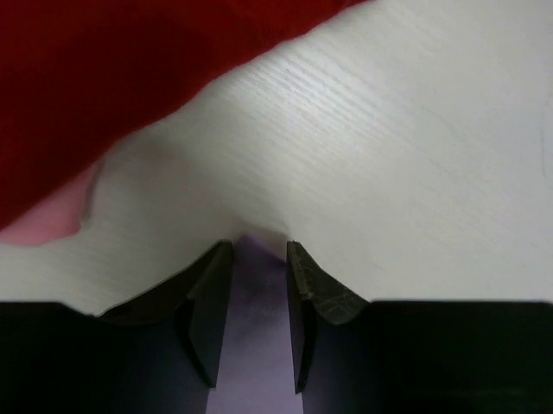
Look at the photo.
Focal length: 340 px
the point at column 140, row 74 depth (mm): 90
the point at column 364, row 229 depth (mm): 162
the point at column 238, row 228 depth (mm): 152
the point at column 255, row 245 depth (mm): 155
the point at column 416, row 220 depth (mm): 164
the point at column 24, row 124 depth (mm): 87
